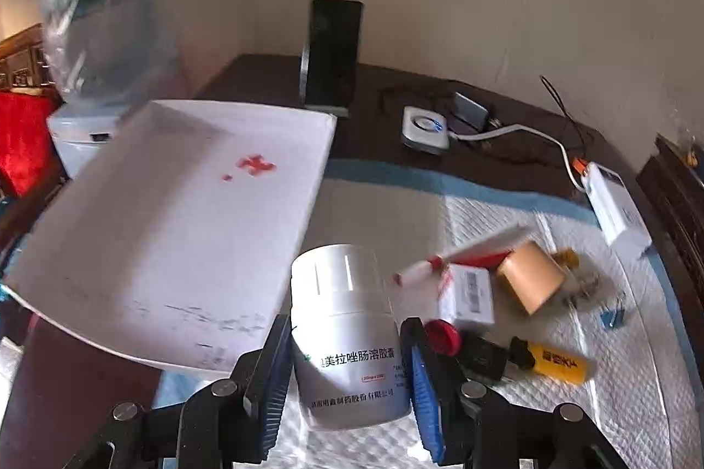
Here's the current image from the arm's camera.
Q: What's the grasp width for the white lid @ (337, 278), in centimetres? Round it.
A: The span of the white lid @ (337, 278) from edge to edge is 3 cm.
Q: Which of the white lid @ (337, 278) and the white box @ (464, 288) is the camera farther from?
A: Comparing the white box @ (464, 288) and the white lid @ (337, 278), the more distant object is the white box.
